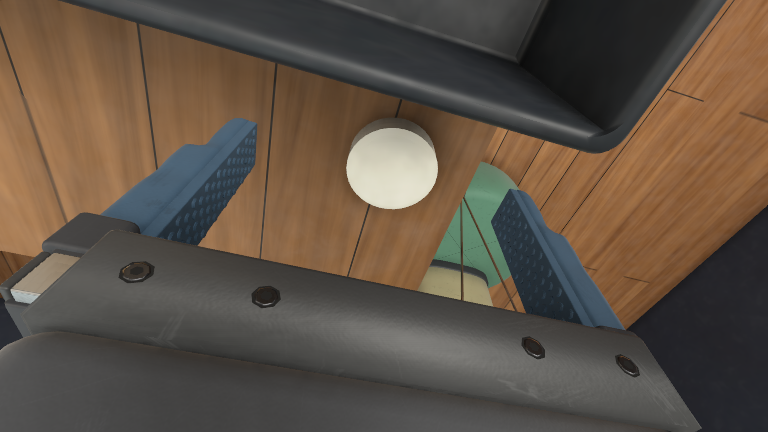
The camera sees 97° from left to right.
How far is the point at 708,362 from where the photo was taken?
1.407 metres

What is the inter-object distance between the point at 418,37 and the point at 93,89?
0.343m

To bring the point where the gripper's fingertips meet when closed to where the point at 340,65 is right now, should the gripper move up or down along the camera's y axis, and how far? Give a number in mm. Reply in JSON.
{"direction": "up", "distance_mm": 58}

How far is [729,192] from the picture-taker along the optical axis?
51.44 inches

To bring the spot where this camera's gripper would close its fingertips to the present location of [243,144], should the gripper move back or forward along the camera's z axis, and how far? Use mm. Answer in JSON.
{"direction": "back", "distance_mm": 25}

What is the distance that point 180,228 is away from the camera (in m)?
0.090

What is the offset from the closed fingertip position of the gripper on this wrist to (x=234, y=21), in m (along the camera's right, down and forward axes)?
(-0.072, -0.076, 0.012)

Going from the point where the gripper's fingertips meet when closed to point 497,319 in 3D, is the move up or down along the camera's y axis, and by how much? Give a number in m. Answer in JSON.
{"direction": "down", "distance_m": 0.038}

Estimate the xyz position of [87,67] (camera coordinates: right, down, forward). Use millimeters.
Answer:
(-301, -151, 347)

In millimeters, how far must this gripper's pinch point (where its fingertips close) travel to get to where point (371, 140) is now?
208

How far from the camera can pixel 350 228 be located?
461 millimetres

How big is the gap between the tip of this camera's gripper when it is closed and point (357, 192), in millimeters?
240

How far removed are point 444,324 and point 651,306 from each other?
214.1 cm

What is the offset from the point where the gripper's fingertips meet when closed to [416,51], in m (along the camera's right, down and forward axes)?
(0.022, -0.094, 0.080)

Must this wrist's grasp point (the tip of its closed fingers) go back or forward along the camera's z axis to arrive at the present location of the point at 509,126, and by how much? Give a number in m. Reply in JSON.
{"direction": "forward", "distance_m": 0.037}

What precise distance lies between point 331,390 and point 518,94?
0.209m

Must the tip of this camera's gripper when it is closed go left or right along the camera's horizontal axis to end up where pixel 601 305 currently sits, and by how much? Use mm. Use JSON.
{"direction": "right", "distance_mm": 65}

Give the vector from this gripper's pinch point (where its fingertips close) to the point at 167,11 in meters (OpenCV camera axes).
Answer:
(-0.101, -0.078, 0.008)

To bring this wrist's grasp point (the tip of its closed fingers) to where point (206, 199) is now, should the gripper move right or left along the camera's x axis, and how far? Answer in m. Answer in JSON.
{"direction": "left", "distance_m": 0.054}

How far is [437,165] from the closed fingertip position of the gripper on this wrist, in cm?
22.8
